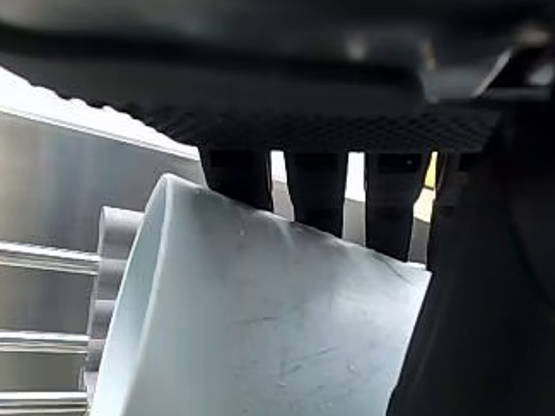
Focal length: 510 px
Tell me the distance from the camera to the surface at <29, 145>.
A) 28.3 cm
B) 40.5 cm
A
What distance separates the surface at <168, 212> from the camera?
A) 5.4 cm
B) 9.2 cm
B
Please identify which of the surface at <255, 232> and the surface at <352, 128> is nearest the camera.
A) the surface at <255, 232>
B) the surface at <352, 128>
B
